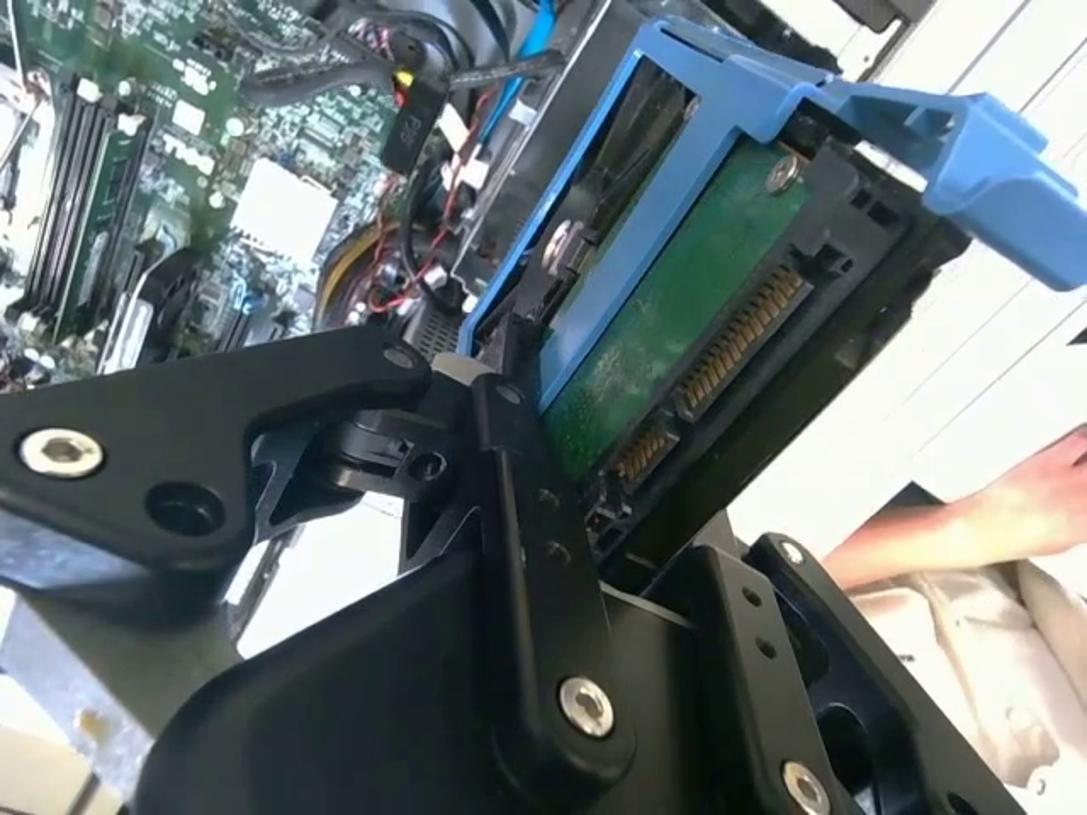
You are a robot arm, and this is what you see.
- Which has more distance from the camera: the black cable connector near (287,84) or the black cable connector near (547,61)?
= black cable connector near (547,61)
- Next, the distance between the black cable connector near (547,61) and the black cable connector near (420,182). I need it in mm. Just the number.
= 102
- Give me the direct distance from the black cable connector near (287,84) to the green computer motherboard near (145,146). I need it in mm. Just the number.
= 226
